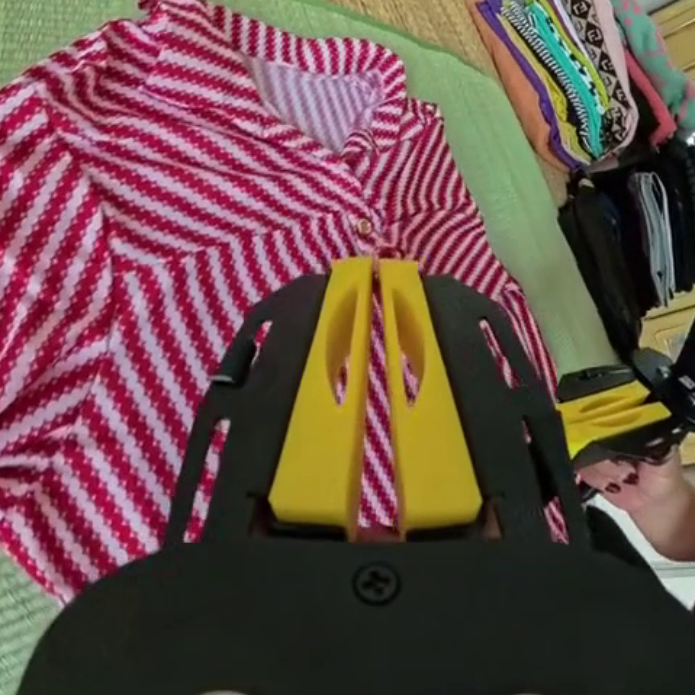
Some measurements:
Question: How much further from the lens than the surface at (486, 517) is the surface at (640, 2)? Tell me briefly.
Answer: 69.6 cm behind.

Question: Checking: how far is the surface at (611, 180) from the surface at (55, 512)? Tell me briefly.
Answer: My estimate is 124.4 cm.

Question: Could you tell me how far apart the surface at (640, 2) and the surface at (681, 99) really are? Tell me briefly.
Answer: Close to 48.3 cm.

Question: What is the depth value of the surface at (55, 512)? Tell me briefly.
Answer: Looks like 15.1 cm.

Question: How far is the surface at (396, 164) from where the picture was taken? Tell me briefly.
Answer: Roughly 35.1 cm.

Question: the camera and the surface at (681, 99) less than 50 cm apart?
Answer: No

